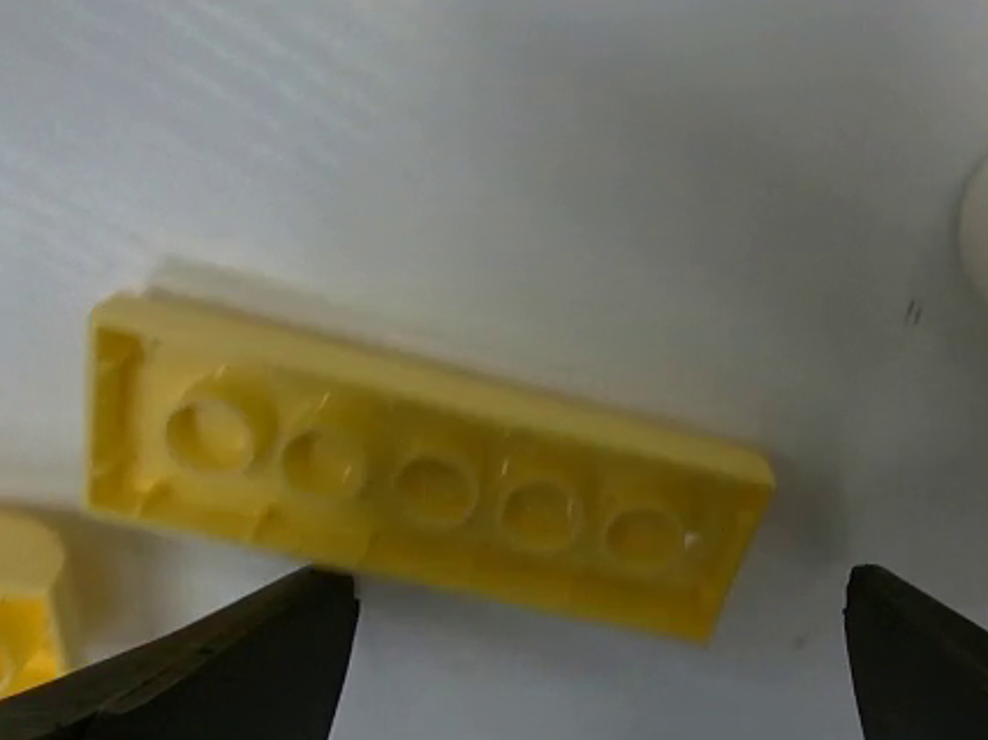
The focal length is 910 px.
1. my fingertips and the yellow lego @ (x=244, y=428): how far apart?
6 centimeters
